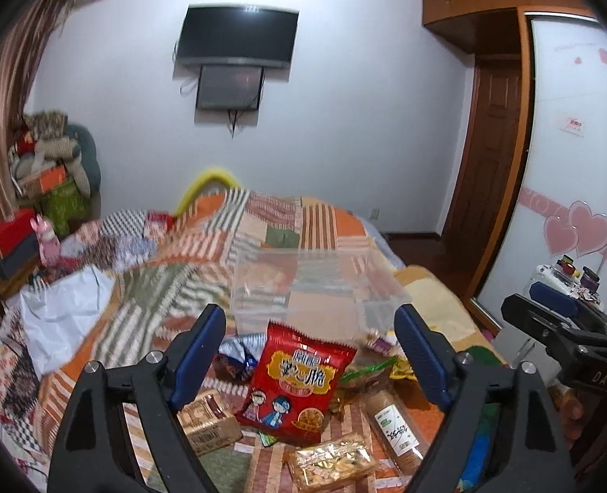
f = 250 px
Input: Length of the straight line joining the bed seen at (270,230) and pixel (202,88)?
Output: The real-world distance between the bed seen at (270,230) and pixel (202,88) is approximately 1098 mm.
Input: Checking: how far is the bed seen at (270,230) from my camera right now?
Output: The picture puts the bed seen at (270,230) at a depth of 734 mm.
Input: Checking: how far is pixel (145,168) from pixel (276,224)?
Output: Pixel (145,168) and pixel (276,224) sit about 1179 mm from each other.
Input: Roughly how far is pixel (164,61) from pixel (305,169) in the actual scene?
Output: The vector from pixel (164,61) to pixel (305,169) has a length of 1262 mm.
Input: depth of pixel (276,224)
Output: Pixel (276,224) appears at a camera distance of 777 mm.
Input: Tell me how far into the scene pixel (305,169) sits, measured from the camera.
Output: The distance between the lens and pixel (305,169) is 1661 mm.
Input: depth of pixel (164,61)
Output: The picture puts pixel (164,61) at a depth of 1026 mm.
